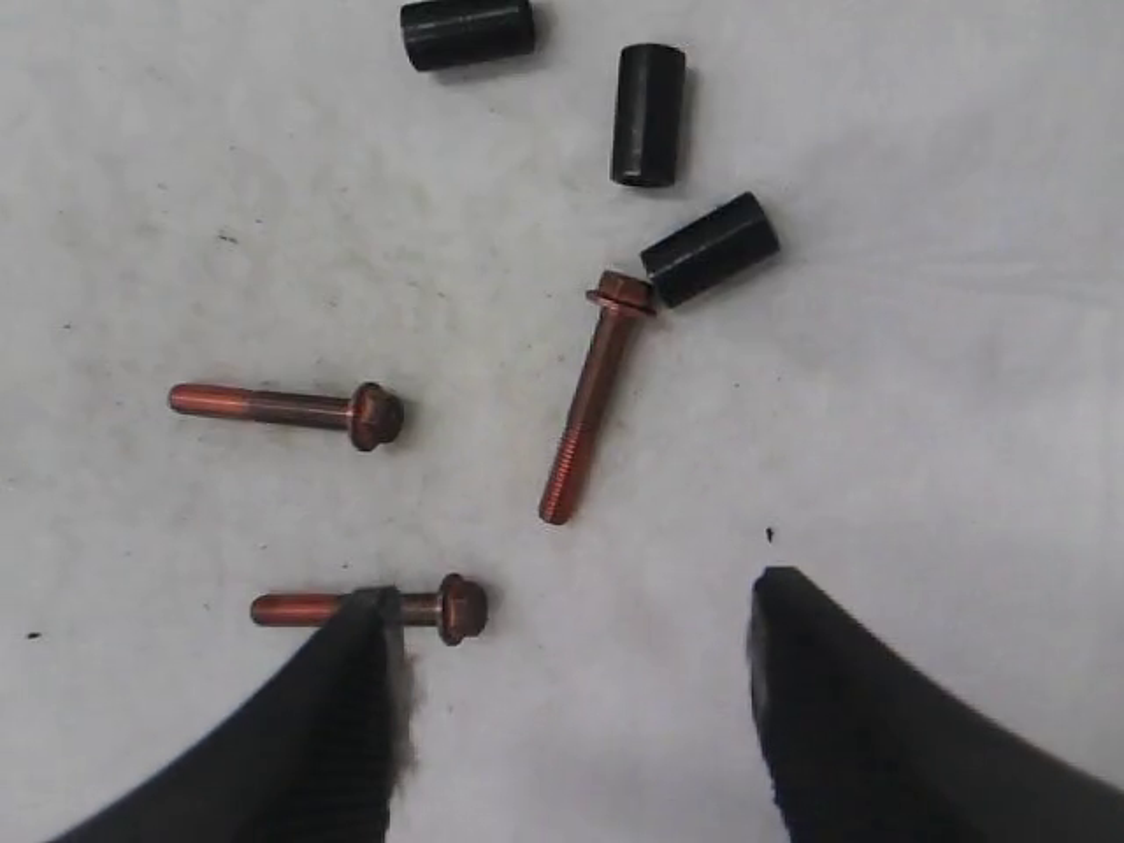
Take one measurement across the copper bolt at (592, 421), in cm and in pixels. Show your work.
Real size ≈ 7.2 cm
Edge pixels: (571, 517), (626, 276)
Apparent size = √((626 − 571)² + (517 − 276)²) = 247 px
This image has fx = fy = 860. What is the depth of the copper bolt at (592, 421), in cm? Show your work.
Depth = focal length × real size / apparent size = 860 × 7.2 / 247 = 25.1 cm
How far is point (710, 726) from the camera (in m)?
0.250
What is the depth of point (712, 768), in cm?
25.1
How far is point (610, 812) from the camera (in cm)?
25.7
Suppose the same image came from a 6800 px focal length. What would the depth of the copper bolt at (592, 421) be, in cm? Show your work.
Depth = focal length × real size / apparent size = 6800 × 7.2 / 247 = 198.2 cm
